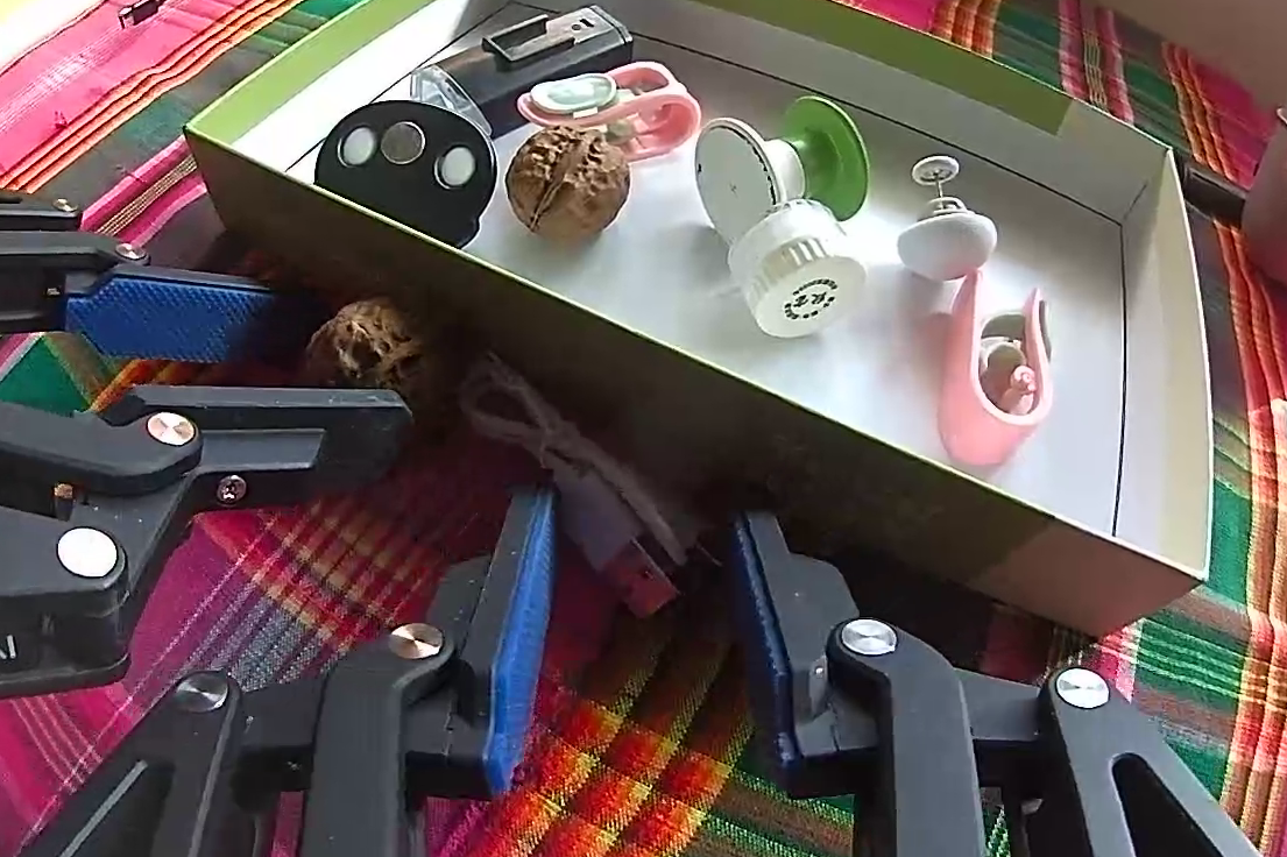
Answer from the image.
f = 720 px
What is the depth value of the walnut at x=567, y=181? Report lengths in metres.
0.160 m
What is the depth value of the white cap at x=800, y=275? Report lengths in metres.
0.143 m
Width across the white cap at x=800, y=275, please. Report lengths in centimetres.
2.5 cm
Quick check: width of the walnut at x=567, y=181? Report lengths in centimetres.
2.8 cm
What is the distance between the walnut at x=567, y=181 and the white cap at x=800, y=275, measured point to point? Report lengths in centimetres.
5.6 cm
